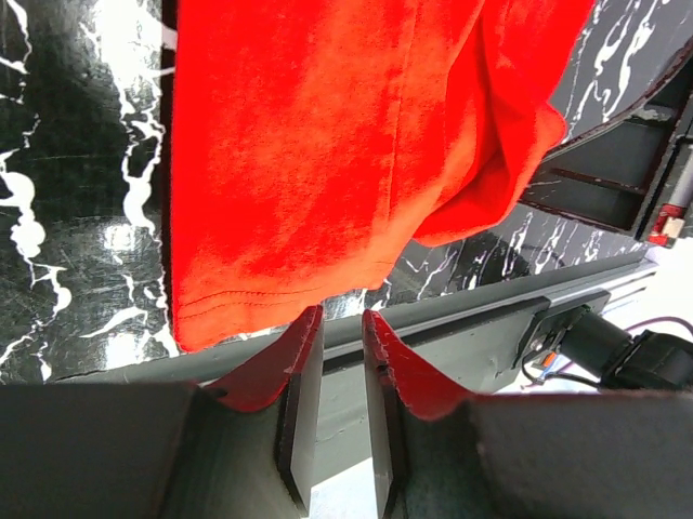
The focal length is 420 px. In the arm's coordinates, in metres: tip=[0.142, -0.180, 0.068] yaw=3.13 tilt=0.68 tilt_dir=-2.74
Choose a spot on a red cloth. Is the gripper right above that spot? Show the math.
Red cloth: pixel (344, 129)
Going straight down, the gripper lands at: (271, 251)
Gap right in the picture: about 0.039 m
Gap up in the picture: about 0.046 m
Picture right, in the arm's axes = (cos(yaw), sin(yaw)) = (cos(3.13), sin(3.13)) = (-1.000, 0.012)
Picture up, in the arm's axes = (-sin(yaw), cos(yaw)) = (-0.012, -1.000)
Move = gap right * picture right + gap up * picture up = 0.039 * (-1.000, 0.012) + 0.046 * (-0.012, -1.000) = (-0.040, -0.046) m
Target = tip + move = (0.142, -0.180) + (-0.040, -0.046) = (0.102, -0.226) m
Distance to move = sqrt((-0.040)^2 + (-0.046)^2) = 0.061 m
Lined up (within 0.02 m)? 0.061 >= 0.02, so no
